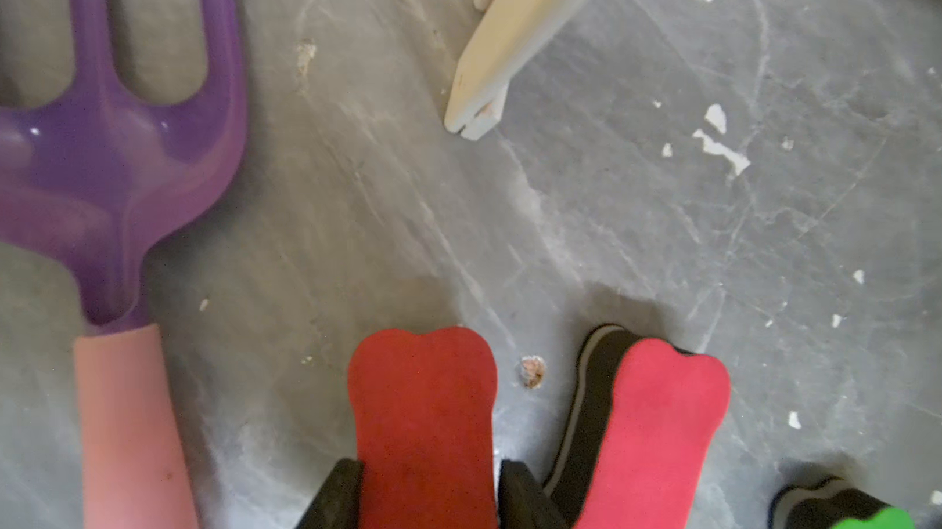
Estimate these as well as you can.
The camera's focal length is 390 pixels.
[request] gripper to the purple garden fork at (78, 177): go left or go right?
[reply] Should be left.
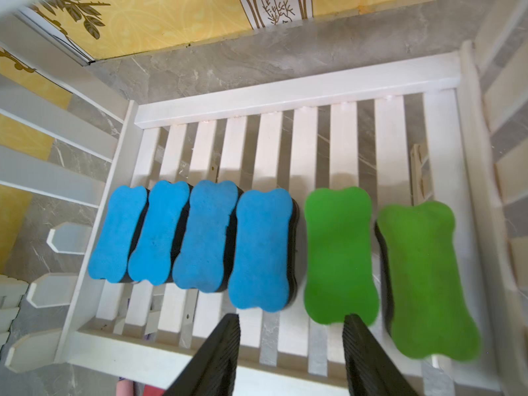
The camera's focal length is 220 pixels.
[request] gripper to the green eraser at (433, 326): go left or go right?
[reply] Should be right.
